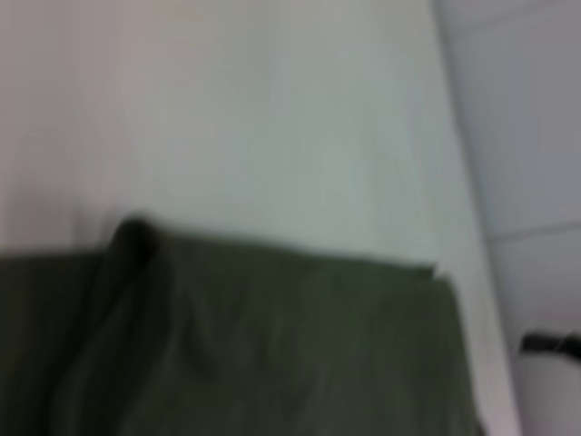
In terms of distance from the camera, by what margin does point <274, 46> exceed point <298, 360>? Use inches. Leave out the unit. 2.9
Say how much deeper point <472, 326> sits than point <126, 157>. Use inches. Leave out the unit. 17.3
In terms of depth, which comes first from the camera: the shirt at pixel <237, 345> or point <400, 165>? shirt at pixel <237, 345>
How far back is point <277, 168> relative to point <189, 241>, as seen by the camera? Use inches. Leave out the unit. 4.3
